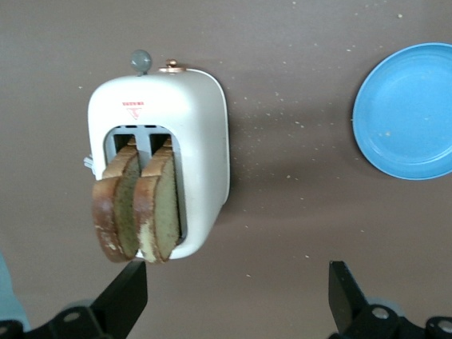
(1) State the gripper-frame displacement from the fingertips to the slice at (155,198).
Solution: Left 85 millimetres, up 7 millimetres, forward 122 millimetres.
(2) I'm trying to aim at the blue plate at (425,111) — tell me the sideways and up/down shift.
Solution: Right 257 millimetres, up 94 millimetres.
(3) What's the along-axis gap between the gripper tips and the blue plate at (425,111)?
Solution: 302 millimetres.
